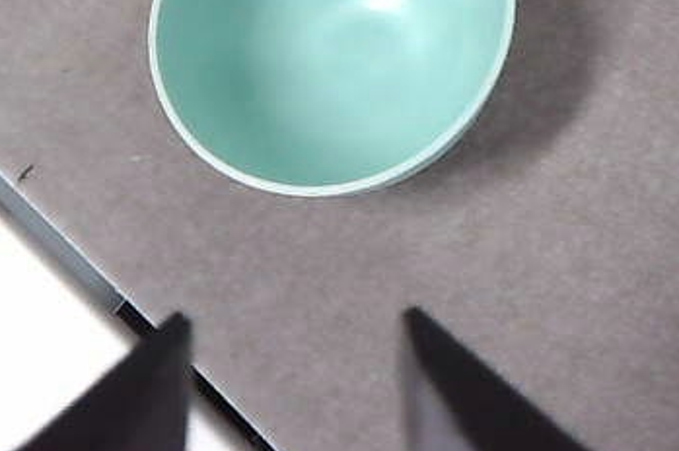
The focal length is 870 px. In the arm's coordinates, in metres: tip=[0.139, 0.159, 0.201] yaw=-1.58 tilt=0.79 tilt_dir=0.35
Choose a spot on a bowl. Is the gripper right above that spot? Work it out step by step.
Bowl: pixel (333, 16)
Spot straight below the gripper: (471, 407)
Error right in the image ≈ -0.042 m
Error up in the image ≈ 0.143 m
Image right, in the arm's axes = (cos(yaw), sin(yaw)) = (cos(-1.58), sin(-1.58)) = (-0.009, -1.000)
Image up, in the arm's axes = (-sin(yaw), cos(yaw)) = (1.000, -0.009)
Move = error right · image right + error up · image up = -0.042 · (-0.009, -1.000) + 0.143 · (1.000, -0.009) = (0.143, 0.041) m
Target = tip + move = (0.139, 0.159) + (0.143, 0.041) = (0.282, 0.200) m
Distance to move = √(0.143² + 0.041²) = 0.149 m
Lined up (within 0.02 m)? 0.149 ≥ 0.02, so no
